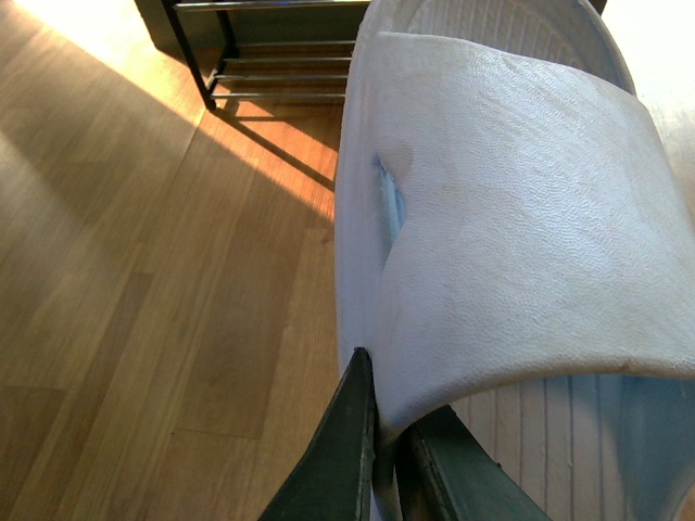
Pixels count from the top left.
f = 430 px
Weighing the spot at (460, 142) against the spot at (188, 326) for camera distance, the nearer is the spot at (460, 142).
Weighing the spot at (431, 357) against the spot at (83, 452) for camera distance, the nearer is the spot at (431, 357).
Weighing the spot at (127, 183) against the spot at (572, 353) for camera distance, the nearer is the spot at (572, 353).
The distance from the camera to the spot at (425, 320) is 7.0 cm.
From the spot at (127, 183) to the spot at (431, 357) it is 78.7 cm.
